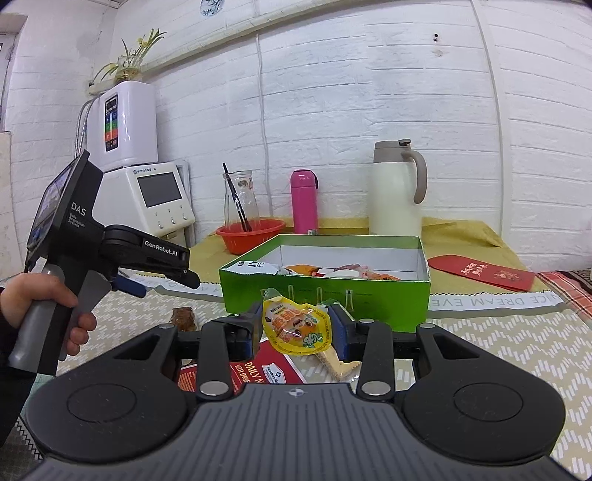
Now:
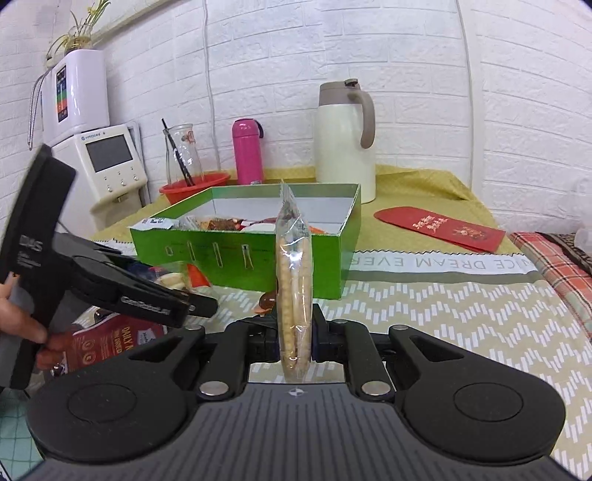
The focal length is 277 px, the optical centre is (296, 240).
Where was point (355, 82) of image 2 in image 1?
[408, 142]
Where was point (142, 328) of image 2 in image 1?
[265, 363]
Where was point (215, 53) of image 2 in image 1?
[270, 102]
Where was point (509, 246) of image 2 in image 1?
[540, 284]
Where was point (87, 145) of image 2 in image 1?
[139, 179]
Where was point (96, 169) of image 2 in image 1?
[147, 204]
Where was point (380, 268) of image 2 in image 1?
[445, 308]
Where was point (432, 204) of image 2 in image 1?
[471, 252]
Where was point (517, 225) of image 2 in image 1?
[540, 265]
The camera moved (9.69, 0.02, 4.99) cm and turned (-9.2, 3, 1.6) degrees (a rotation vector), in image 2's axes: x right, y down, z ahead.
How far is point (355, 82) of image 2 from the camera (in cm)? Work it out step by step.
In image 1: (408, 142)
Lens distortion: too large to triangulate
Depth ≈ 47.8 cm
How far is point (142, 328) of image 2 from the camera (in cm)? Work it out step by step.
In image 1: (265, 363)
Lens distortion: too large to triangulate
Depth ≈ 20.8 cm
